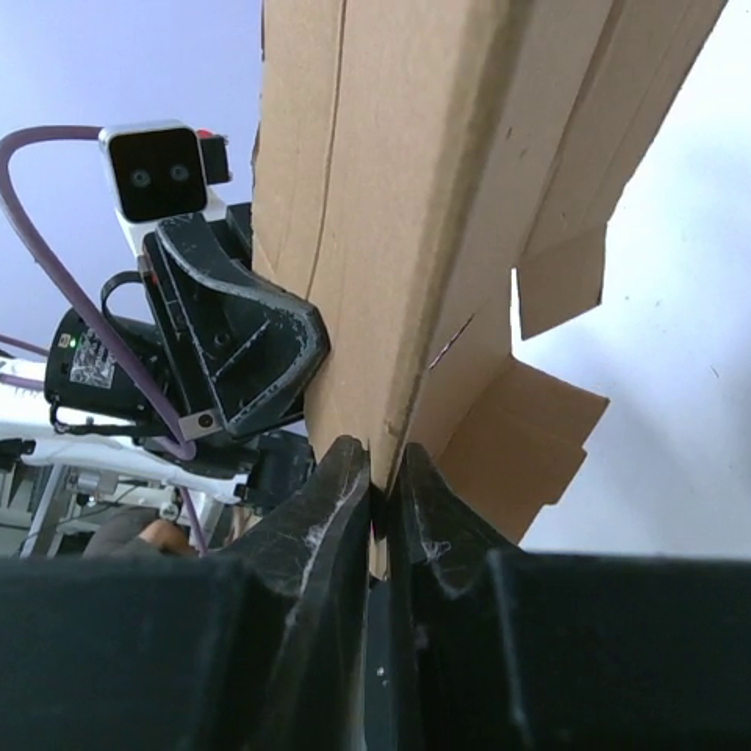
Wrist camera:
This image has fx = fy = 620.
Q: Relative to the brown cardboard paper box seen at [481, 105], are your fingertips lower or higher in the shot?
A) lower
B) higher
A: A
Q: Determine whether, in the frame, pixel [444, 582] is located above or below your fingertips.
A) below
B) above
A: A
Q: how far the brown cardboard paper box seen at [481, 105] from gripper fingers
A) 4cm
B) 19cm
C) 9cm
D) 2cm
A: C
